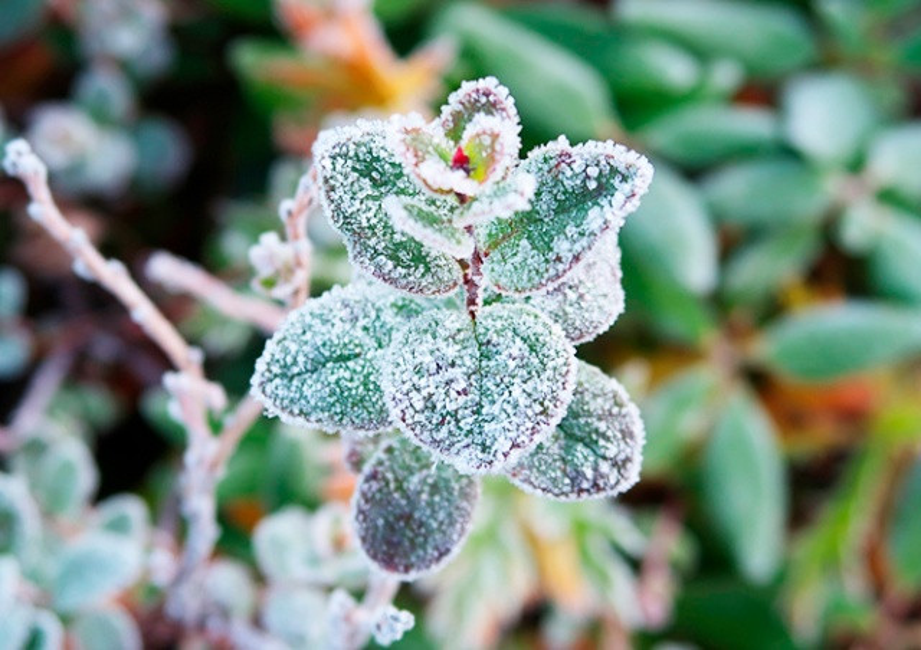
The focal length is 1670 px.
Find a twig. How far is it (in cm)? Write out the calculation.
Pixel: (298, 233)
Edge pixels: (297, 307), (304, 174)
Span in the image = sqrt((304 - 297)^2 + (307 - 174)^2) = 133 px
Real span: about 1.2 cm
Depth = focal length * real span / span in the image = 1670 * 1.2 / 133 = 15.1 cm
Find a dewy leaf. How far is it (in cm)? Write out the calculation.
Pixel: (479, 383)
Edge pixels: (386, 394), (574, 373)
Span in the image = sqrt((574 - 386)^2 + (394 - 373)^2) = 189 px
Real span: about 1.4 cm
Depth = focal length * real span / span in the image = 1670 * 1.4 / 189 = 12.4 cm
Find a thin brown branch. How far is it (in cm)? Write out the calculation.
Pixel: (212, 291)
Edge pixels: (148, 261), (279, 324)
Span in the image = sqrt((279 - 148)^2 + (324 - 261)^2) = 145 px
Real span: about 1.5 cm
Depth = focal length * real span / span in the image = 1670 * 1.5 / 145 = 17.3 cm
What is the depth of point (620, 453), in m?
0.137
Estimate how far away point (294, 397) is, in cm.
13.2
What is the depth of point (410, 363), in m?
0.129
